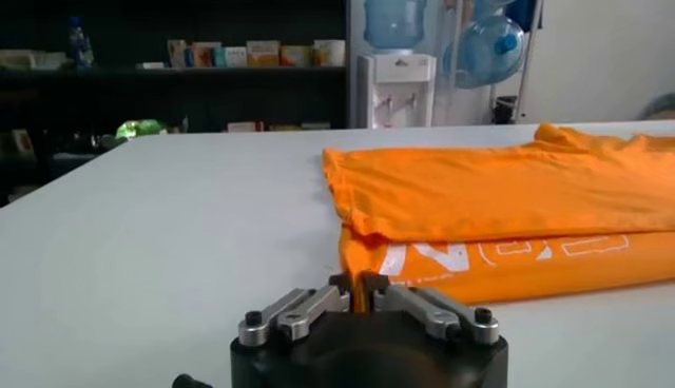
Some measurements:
Measured in 3D, the distance from the spot at [454, 274] to the spot at [354, 251] is 70 mm.
Of the spot at [237, 188] and the orange cloth at [496, 201], the one sitting further away is the spot at [237, 188].
Straight-line distance, the orange cloth at [496, 201] to the spot at [237, 188]: 272 mm.
The camera sees the spot at [81, 69] at a depth of 1504 mm.
The spot at [323, 81] lies at roughly 1766 mm from the camera.
From the camera's viewpoint, the farther of the spot at [412, 107] and the spot at [263, 96] is the spot at [263, 96].
By my estimate, the spot at [354, 251] is 256 mm from the camera.
By my estimate, the spot at [454, 274] is 231 mm from the camera.
